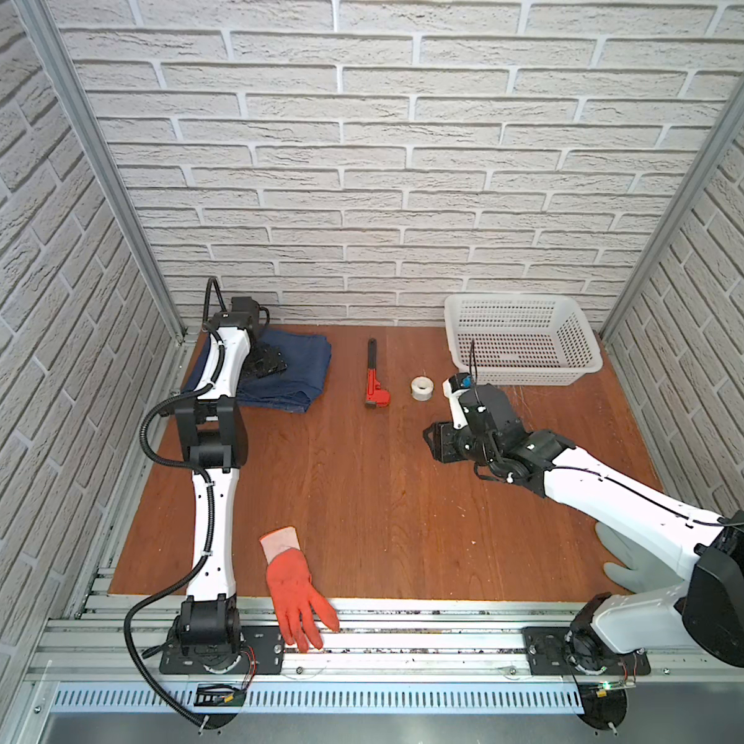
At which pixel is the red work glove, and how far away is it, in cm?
(299, 606), 78.5 cm
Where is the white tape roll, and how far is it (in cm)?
(423, 389), 109.9 cm
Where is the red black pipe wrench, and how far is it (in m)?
(376, 396), 1.089 m
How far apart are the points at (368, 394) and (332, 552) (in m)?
0.377
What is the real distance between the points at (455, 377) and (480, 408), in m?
0.140
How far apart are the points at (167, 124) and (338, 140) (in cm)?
32.8
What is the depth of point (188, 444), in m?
0.711
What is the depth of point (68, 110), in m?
0.812
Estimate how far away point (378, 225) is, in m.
1.042
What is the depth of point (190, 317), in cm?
124.3
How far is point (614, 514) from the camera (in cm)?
52.4
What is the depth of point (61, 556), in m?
0.810
